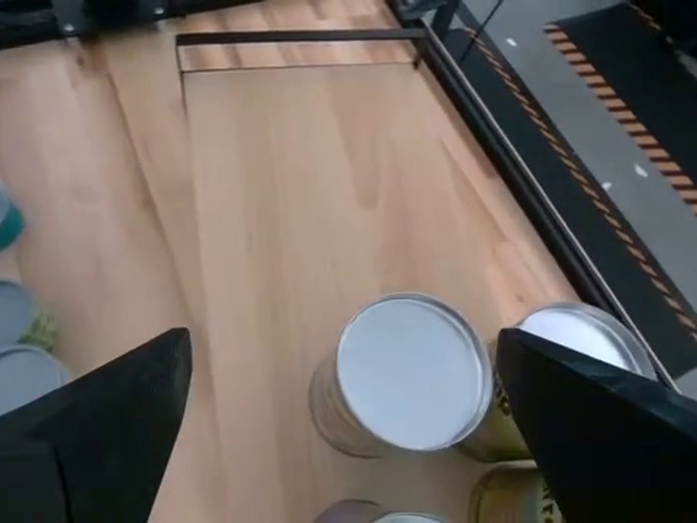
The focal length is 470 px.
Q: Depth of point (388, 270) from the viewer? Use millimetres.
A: Roughly 328 millimetres
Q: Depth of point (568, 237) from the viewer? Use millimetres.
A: Roughly 541 millimetres
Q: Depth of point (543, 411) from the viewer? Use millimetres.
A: Roughly 93 millimetres
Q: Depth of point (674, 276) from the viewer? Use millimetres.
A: Roughly 1628 millimetres
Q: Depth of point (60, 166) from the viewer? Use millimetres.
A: Roughly 471 millimetres
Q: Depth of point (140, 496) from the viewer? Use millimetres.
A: Roughly 78 millimetres
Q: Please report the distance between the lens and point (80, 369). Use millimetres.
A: Roughly 394 millimetres
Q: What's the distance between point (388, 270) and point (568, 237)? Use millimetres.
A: Roughly 304 millimetres
